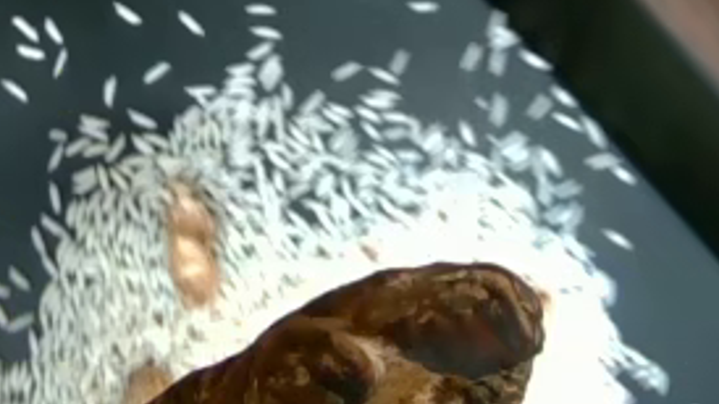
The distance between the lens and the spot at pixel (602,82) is 194mm.
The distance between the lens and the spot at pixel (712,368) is 218mm.
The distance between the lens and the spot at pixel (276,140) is 192mm.
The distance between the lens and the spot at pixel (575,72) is 197mm.
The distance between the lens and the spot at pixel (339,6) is 191mm.
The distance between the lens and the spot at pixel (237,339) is 196mm.
